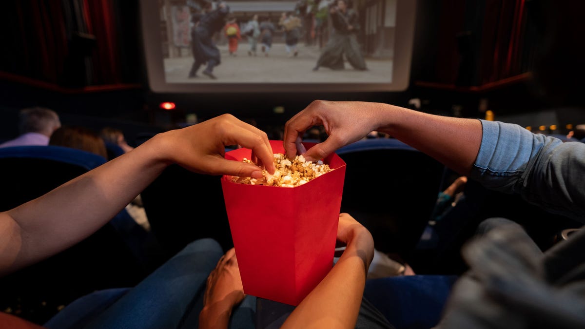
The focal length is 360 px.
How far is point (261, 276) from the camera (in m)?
0.509
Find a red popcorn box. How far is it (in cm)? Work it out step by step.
Pixel: (283, 230)
Edge pixels: (274, 300), (304, 144)
Apparent span = √((304 - 274)² + (300 - 144)²) = 159 px
Actual span ≈ 21.0 cm
Depth = focal length · actual span / apparent span = 360 · 21.0 / 159 = 47.5 cm
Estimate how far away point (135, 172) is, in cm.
57.8
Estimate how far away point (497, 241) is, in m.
0.275
